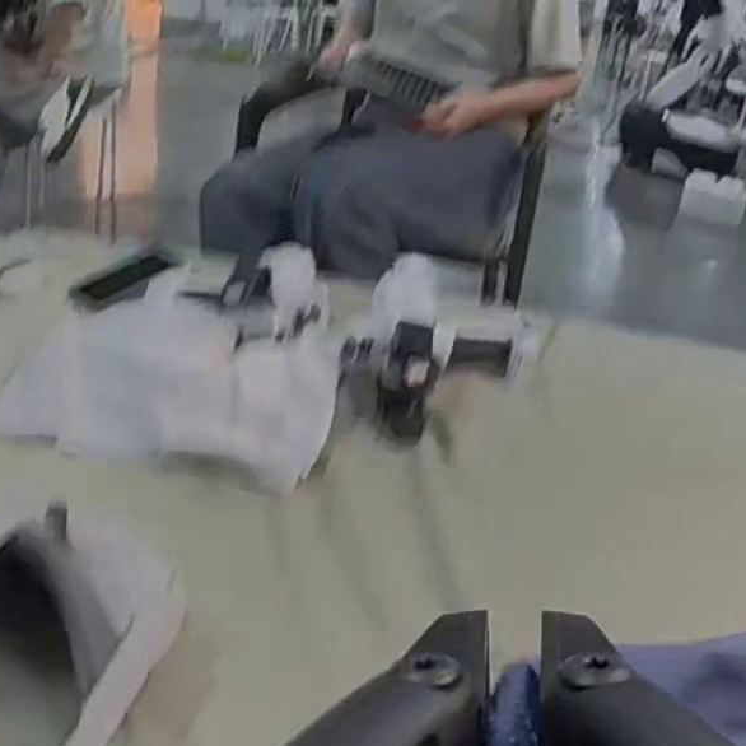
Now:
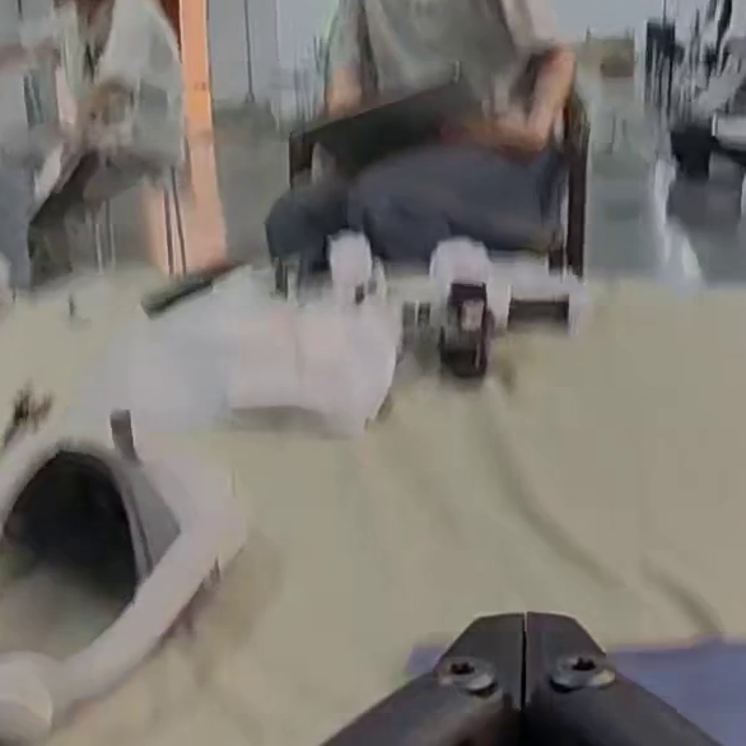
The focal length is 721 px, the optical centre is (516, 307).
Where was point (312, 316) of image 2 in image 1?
[251, 353]
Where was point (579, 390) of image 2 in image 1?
[514, 455]
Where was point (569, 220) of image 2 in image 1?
[516, 229]
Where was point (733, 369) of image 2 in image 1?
[670, 448]
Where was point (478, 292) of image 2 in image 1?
[424, 336]
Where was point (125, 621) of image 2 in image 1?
out of view
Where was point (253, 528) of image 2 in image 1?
[186, 605]
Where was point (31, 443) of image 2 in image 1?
out of view
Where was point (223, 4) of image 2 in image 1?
out of view
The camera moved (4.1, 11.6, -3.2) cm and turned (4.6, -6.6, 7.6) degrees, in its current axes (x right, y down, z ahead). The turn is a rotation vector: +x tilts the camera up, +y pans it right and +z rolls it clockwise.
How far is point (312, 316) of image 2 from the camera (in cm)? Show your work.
Same point in image 1: (251, 353)
Lens distortion: too large to triangulate
Estimated depth ≈ 73.2 cm
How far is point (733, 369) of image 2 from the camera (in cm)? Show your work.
Same point in image 1: (670, 448)
Lens distortion: small
Without the rotation = (670, 448) rotated by (-4.6, 6.6, -7.6) degrees = (785, 486)
Disparity in y = 486 − 369 = 117 px
Pixels from centre = 486 − 307 = 179 px
Depth = (focal length × move down − pixels from centre × move ahead) ÷ disparity = (721 × 11.6 − 179 × (-3.2)) ÷ 117 = (8363.6 − (-572.8)) ÷ 117 = 8936.4 ÷ 117 = 76.4 cm
